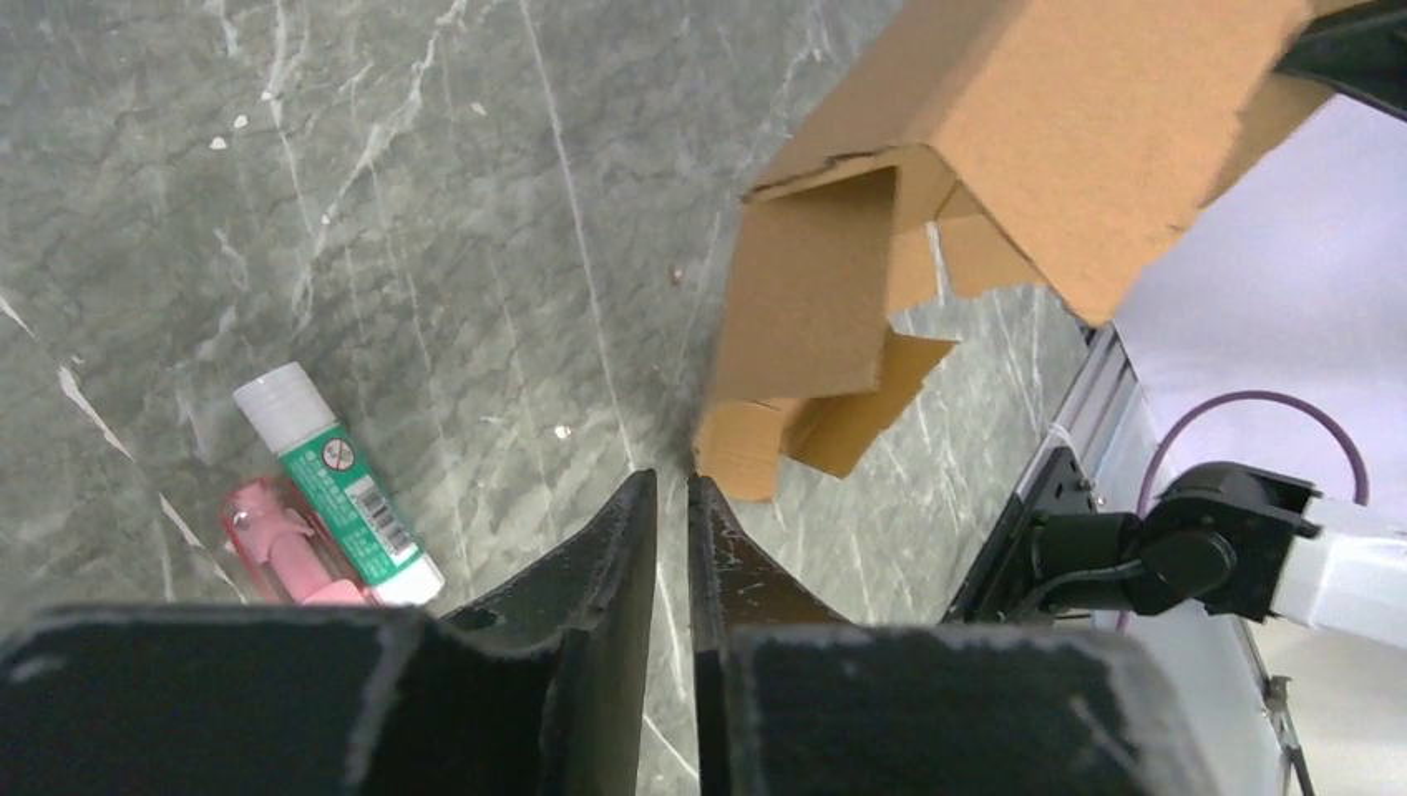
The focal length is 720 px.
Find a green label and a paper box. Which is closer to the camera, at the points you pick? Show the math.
Green label: at (324, 465), depth ≈ 20.6 cm
Paper box: at (1037, 123), depth ≈ 12.0 cm
Depths: 12.0 < 20.6
Answer: paper box
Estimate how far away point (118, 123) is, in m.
0.204
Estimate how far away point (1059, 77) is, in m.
0.121
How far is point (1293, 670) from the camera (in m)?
0.799
